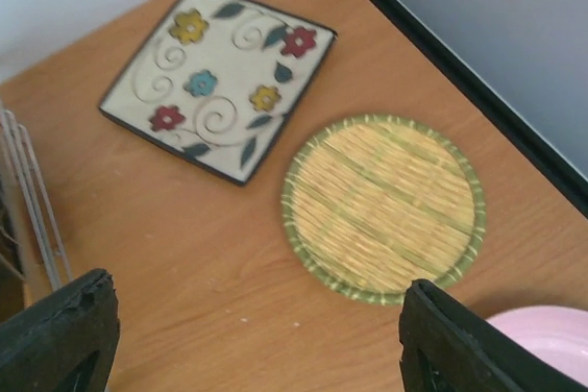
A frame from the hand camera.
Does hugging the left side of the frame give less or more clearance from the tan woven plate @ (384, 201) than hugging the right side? more
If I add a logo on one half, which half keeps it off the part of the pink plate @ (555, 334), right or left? left
